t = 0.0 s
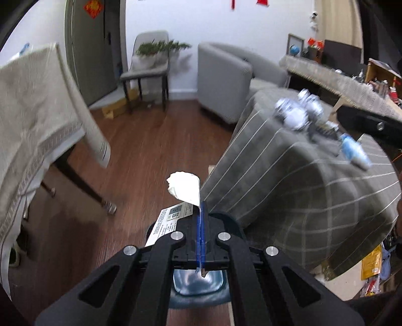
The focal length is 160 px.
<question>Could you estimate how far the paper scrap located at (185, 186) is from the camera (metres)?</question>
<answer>Looking through the camera, the paper scrap located at (185, 186) is about 0.13 m away.</answer>
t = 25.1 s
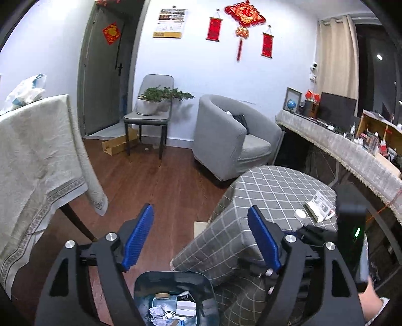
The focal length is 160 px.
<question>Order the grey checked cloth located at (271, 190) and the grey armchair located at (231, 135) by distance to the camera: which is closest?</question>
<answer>The grey checked cloth located at (271, 190) and the grey armchair located at (231, 135) differ in depth, and the closer of them is the grey checked cloth.</answer>
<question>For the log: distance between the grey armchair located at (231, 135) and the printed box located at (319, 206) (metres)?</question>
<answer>Between the grey armchair located at (231, 135) and the printed box located at (319, 206), the distance is 0.76 m.</answer>
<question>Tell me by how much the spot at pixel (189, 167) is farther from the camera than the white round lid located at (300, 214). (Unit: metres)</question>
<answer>The depth of the spot at pixel (189, 167) minus the depth of the white round lid located at (300, 214) comes out to 1.18 m.</answer>
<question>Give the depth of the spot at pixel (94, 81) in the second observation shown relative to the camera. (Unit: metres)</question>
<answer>The z-distance from the camera to the spot at pixel (94, 81) in the second observation shown is 1.61 m.</answer>
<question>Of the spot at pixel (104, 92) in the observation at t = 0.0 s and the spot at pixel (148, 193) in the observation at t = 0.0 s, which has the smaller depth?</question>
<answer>Looking at the spot at pixel (104, 92) in the observation at t = 0.0 s and the spot at pixel (148, 193) in the observation at t = 0.0 s, what sits nearer the lens is the spot at pixel (148, 193) in the observation at t = 0.0 s.</answer>
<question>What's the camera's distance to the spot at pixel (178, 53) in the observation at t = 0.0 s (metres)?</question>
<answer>Looking through the camera, the spot at pixel (178, 53) in the observation at t = 0.0 s is about 1.28 m away.</answer>
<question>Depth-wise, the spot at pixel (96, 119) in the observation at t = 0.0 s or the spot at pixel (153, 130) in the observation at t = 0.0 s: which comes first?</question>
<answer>Comparing the spot at pixel (96, 119) in the observation at t = 0.0 s with the spot at pixel (153, 130) in the observation at t = 0.0 s, the nearer to the camera is the spot at pixel (153, 130) in the observation at t = 0.0 s.</answer>
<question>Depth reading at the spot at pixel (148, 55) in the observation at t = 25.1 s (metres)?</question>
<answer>The spot at pixel (148, 55) in the observation at t = 25.1 s has a depth from the camera of 1.30 m.</answer>
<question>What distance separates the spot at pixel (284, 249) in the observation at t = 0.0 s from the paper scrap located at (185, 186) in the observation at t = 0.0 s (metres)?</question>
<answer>The distance from the spot at pixel (284, 249) in the observation at t = 0.0 s to the paper scrap located at (185, 186) in the observation at t = 0.0 s is 0.21 m.</answer>
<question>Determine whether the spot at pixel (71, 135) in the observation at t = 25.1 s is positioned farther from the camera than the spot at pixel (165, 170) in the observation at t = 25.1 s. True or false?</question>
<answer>False</answer>
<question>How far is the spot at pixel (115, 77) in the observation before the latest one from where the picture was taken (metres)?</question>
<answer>The z-distance from the camera to the spot at pixel (115, 77) in the observation before the latest one is 2.10 m.</answer>
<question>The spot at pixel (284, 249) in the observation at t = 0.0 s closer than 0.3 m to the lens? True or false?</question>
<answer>True</answer>
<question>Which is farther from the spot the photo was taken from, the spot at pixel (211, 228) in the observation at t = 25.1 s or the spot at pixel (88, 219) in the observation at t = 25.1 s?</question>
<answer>Comparing how far the spot at pixel (211, 228) in the observation at t = 25.1 s and the spot at pixel (88, 219) in the observation at t = 25.1 s are from the camera, the farther is the spot at pixel (88, 219) in the observation at t = 25.1 s.</answer>
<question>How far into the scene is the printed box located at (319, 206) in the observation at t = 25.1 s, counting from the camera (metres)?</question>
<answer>Judging by eye, the printed box located at (319, 206) in the observation at t = 25.1 s is 0.32 m from the camera.</answer>
